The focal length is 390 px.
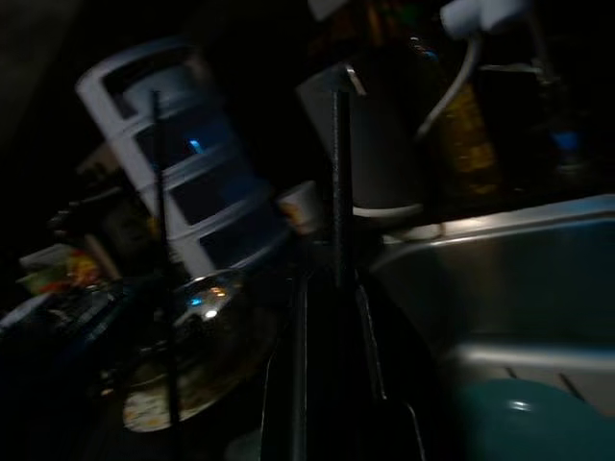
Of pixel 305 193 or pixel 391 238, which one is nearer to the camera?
pixel 391 238

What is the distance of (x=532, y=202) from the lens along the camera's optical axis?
43.3cm

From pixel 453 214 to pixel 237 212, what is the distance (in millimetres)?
332

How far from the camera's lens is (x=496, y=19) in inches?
12.12

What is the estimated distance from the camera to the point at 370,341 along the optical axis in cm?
7.1

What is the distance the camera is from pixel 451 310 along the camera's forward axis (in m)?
0.514

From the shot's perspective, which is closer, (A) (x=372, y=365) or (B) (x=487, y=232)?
(A) (x=372, y=365)

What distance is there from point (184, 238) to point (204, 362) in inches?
11.97

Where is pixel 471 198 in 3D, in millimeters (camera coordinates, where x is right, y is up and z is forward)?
(211, 35, 501)

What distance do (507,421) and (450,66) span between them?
1.317 ft

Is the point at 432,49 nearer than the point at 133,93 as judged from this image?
Yes

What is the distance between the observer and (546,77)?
401mm

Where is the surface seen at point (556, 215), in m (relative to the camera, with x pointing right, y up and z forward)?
(0.266, 0.011, 0.412)

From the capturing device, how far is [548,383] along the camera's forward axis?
1.424 ft

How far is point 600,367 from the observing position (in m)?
0.422

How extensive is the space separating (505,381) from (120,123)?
63.3 cm

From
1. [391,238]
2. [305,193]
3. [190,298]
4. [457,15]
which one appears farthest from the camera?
[305,193]

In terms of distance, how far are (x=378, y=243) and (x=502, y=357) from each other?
214 mm

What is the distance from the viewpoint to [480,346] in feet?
1.610

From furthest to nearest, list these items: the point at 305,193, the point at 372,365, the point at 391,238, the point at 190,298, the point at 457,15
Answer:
1. the point at 305,193
2. the point at 391,238
3. the point at 190,298
4. the point at 457,15
5. the point at 372,365

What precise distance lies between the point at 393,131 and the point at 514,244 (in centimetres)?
20.4

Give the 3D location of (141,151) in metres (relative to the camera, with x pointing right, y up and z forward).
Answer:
(-0.260, 0.116, 0.605)

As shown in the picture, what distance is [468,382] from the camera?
470 millimetres
